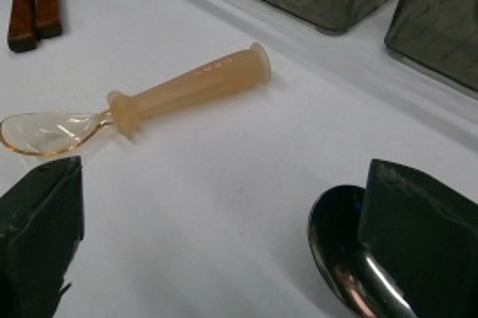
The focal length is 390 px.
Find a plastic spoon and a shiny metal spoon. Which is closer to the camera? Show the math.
Plastic spoon: pixel (46, 133), depth ≈ 18.7 cm
Shiny metal spoon: pixel (362, 287), depth ≈ 11.3 cm
Comparison: 11.3 < 18.7
Closer to the camera: shiny metal spoon
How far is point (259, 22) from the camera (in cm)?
23.0
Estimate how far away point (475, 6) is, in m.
0.158
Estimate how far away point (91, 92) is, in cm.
20.4
